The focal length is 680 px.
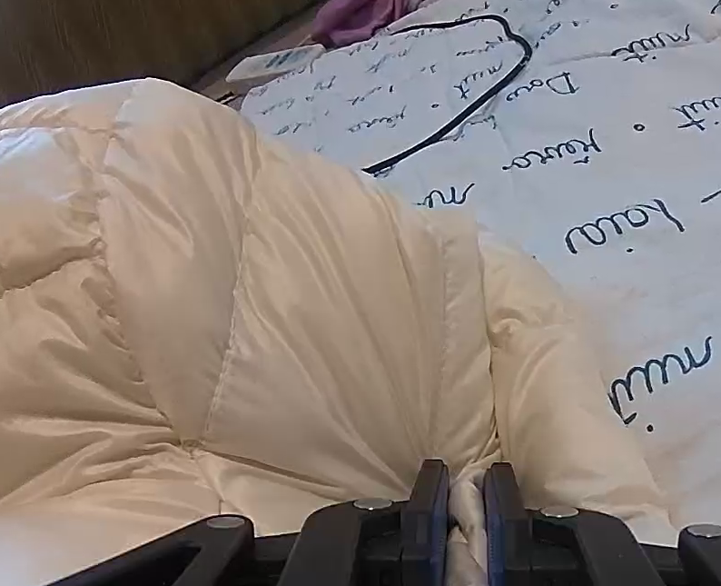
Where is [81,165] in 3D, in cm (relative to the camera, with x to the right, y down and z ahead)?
(-6.4, -2.8, 14.2)

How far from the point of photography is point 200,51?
4.002ft

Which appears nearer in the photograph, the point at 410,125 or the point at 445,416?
the point at 445,416

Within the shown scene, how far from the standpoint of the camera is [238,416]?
130 millimetres

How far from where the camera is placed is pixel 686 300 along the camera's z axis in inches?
6.49

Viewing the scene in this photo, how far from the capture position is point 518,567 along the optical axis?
0.284 feet

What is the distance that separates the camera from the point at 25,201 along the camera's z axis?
13.9 centimetres

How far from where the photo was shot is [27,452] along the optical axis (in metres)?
0.128

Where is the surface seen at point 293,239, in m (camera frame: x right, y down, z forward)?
(-0.014, -0.011, 0.144)

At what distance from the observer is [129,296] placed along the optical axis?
0.129m

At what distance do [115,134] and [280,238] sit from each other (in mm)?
48

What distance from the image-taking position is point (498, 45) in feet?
1.337

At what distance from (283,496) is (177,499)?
21mm

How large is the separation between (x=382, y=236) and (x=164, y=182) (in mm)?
49

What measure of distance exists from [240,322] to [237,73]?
0.842 metres

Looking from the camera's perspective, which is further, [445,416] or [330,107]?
[330,107]

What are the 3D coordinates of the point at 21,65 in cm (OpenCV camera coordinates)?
(-59.6, -38.5, 101.6)

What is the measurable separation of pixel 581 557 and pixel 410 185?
0.233m

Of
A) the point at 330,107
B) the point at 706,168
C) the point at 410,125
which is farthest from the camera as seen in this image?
the point at 330,107

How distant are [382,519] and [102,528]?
5.8 cm

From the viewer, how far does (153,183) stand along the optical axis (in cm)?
14.0

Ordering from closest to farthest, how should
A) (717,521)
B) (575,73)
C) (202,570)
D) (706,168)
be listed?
(202,570), (717,521), (706,168), (575,73)

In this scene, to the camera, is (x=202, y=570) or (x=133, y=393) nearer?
(x=202, y=570)
